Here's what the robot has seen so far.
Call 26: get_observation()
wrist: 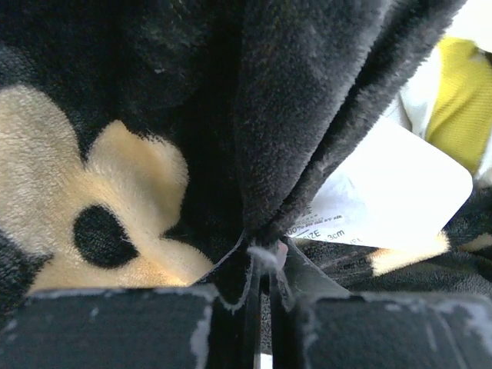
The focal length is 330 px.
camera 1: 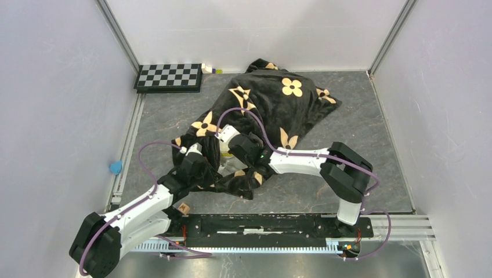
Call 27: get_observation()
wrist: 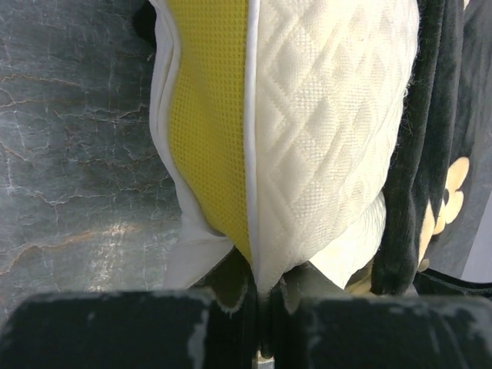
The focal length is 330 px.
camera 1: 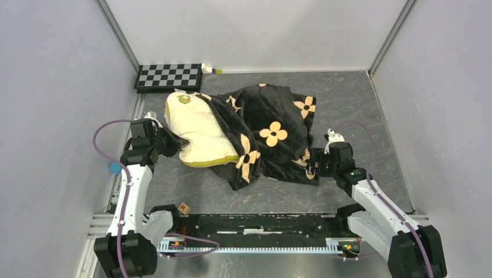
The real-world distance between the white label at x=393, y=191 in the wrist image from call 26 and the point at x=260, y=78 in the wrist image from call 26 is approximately 0.074 m.
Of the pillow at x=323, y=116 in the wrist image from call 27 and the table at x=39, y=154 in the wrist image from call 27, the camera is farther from the table.
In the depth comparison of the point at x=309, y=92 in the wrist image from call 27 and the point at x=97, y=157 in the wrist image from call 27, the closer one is the point at x=309, y=92 in the wrist image from call 27.
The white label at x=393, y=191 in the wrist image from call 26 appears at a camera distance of 0.128 m.
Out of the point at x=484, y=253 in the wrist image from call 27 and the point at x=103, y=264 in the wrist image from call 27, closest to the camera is the point at x=103, y=264 in the wrist image from call 27.
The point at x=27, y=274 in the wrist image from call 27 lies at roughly 0.240 m from the camera.
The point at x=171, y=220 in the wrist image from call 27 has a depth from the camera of 0.293 m.
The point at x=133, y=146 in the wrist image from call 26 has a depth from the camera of 0.122 m.
